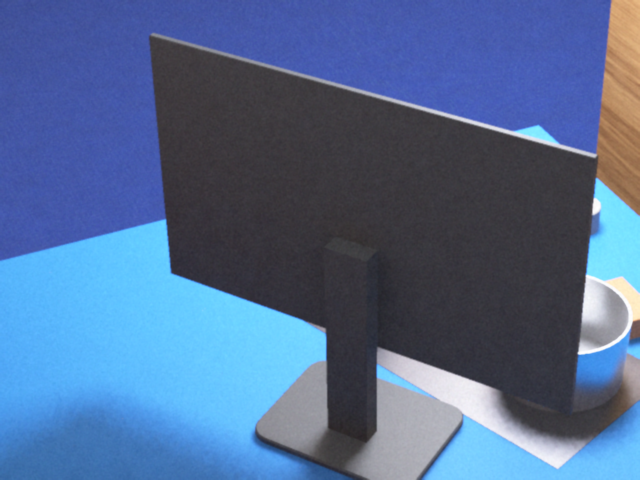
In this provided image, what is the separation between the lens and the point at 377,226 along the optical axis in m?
1.69

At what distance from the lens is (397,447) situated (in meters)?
1.84

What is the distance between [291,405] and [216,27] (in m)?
2.50

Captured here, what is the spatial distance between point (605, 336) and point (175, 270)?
56.5cm

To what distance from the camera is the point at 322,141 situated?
1.67 meters

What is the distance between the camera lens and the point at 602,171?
8.423 ft

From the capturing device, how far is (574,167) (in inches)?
59.57

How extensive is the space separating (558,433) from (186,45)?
25.67 inches

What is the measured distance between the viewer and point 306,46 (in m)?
4.15

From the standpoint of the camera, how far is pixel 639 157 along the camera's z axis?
244.8 cm

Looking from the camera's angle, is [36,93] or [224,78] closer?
[224,78]

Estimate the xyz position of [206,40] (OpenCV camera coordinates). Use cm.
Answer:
(-31.1, -54.7, 419.4)

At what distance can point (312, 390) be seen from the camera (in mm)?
1927

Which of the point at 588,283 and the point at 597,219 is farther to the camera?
the point at 597,219

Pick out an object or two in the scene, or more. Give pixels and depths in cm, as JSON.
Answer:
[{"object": "monitor", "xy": [374, 247], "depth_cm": 171.1}]

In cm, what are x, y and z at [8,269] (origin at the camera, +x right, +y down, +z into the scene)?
(-44.2, 4.2, 217.0)

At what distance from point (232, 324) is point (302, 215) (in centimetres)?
35.7

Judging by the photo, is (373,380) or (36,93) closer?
(373,380)
